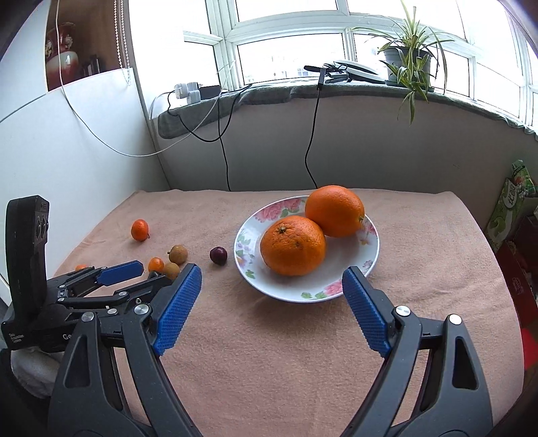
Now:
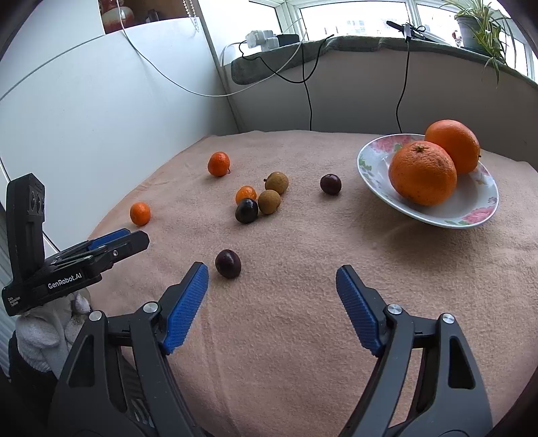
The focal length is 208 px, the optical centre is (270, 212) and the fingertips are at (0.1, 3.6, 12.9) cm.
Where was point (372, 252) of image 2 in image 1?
[238, 319]
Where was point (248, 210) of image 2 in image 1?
[155, 280]
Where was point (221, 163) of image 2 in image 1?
[141, 231]
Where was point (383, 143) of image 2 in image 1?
[270, 211]
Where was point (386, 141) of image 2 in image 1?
[274, 208]
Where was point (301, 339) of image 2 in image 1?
[188, 377]
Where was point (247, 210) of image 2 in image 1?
[154, 280]
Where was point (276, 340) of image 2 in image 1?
[173, 377]
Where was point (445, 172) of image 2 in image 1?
[303, 251]
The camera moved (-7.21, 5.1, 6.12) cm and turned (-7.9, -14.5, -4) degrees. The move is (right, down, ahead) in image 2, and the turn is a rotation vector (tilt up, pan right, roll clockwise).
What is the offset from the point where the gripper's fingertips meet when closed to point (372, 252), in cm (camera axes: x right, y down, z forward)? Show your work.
Match in image 1: (238, 319)
Lens distortion: too large to triangulate
Depth: about 15.5 cm
Right of the camera: about 8.4 cm
Down from the camera: about 3.4 cm
Offset = (right, down, depth) - fingertips = (8.4, 3.4, 15.5) - (0.1, 3.6, 12.9) = (8.3, -0.2, 2.6) cm
Between the fingers? no
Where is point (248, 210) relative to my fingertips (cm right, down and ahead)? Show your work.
Match in image 1: (155, 280)
Lens distortion: too large to triangulate
Depth: about 21.9 cm
Right of the camera = (x - centre x) * depth / focal length = (248 - 270) * 21.9 / 208 = -2.3 cm
Down from the camera = (y - centre y) * depth / focal length = (210 - 212) * 21.9 / 208 = -0.2 cm
Offset = (right, down, depth) - fingertips = (-2.3, -0.2, 21.9) - (0.1, 3.6, 12.9) = (-2.4, -3.8, 9.0) cm
Between the fingers? no
